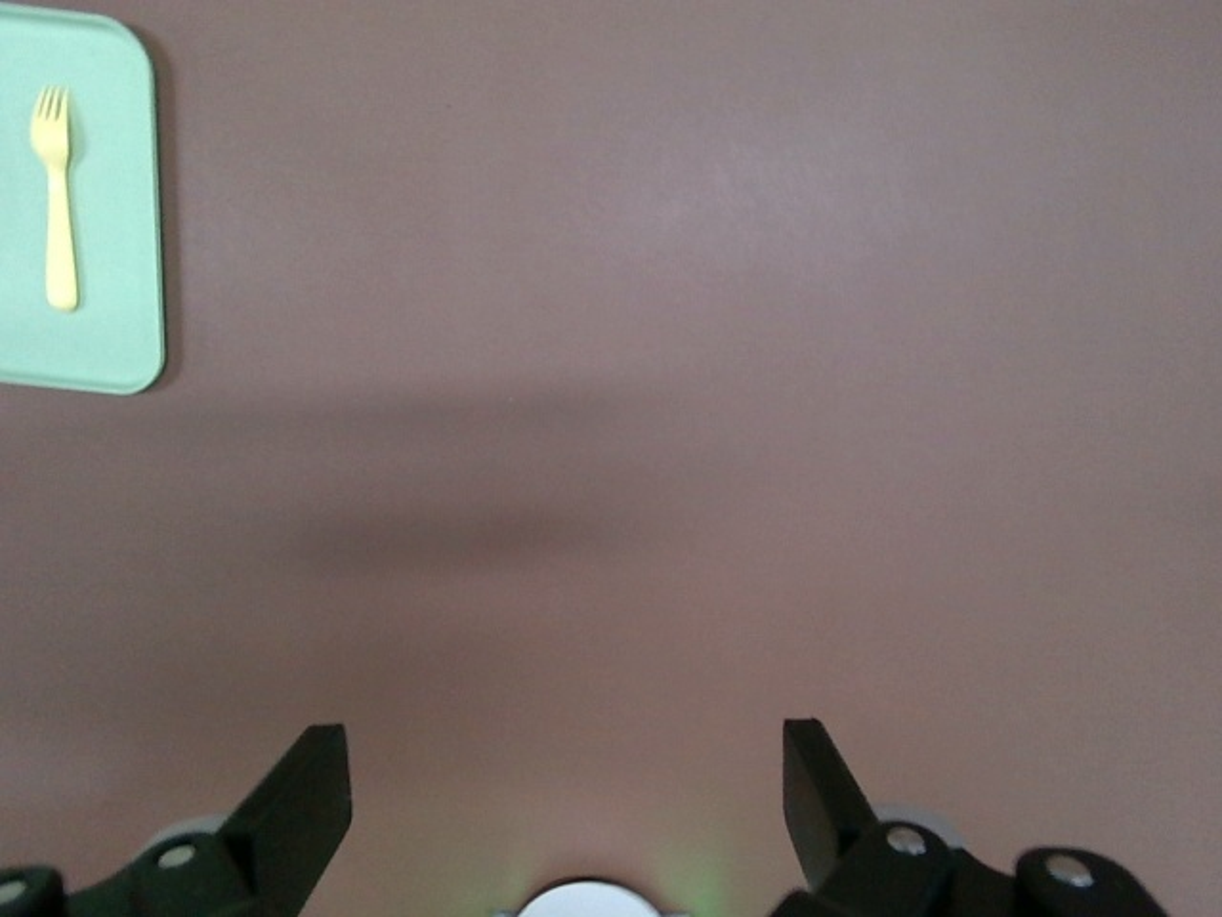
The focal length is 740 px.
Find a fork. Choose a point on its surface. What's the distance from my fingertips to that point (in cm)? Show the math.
Where the fingertips would meet: at (567, 730), depth ≈ 16.4 cm
Fork: at (58, 193), depth ≈ 54.5 cm
Forward = object depth − fingertip depth = 54.5 − 16.4 = 38.1 cm
Right of the fingertips ≈ -40.4 cm
Down from the fingertips ≈ -25.9 cm
Straight-line distance = √(forward² + right² + down²) = √(38.1² + (-40.4)² + (-25.9)²) = 61.3 cm
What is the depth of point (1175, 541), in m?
0.570
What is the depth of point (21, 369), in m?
0.578
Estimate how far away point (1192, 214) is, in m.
0.517
